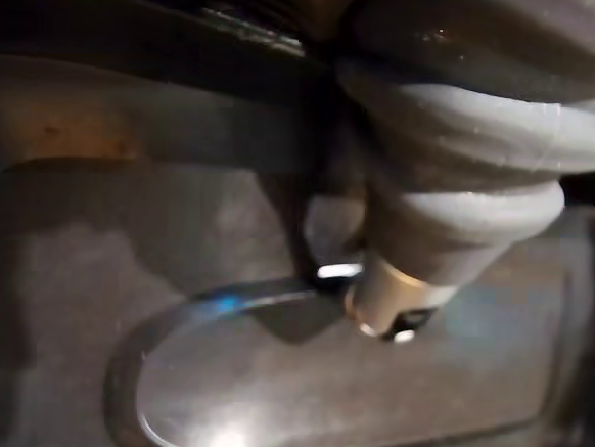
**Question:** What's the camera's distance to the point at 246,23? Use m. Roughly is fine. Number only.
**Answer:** 0.08

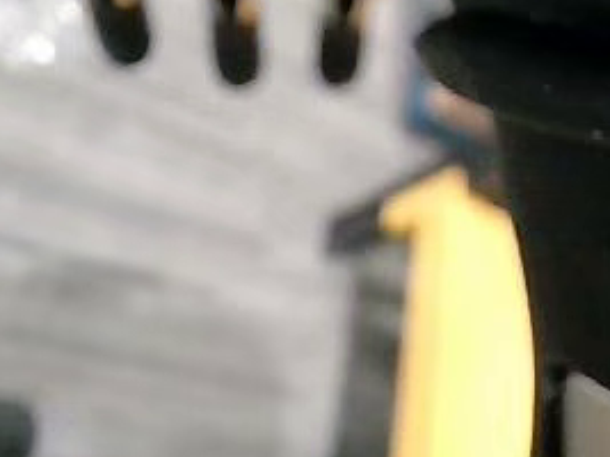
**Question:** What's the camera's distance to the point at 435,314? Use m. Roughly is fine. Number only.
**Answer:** 0.49

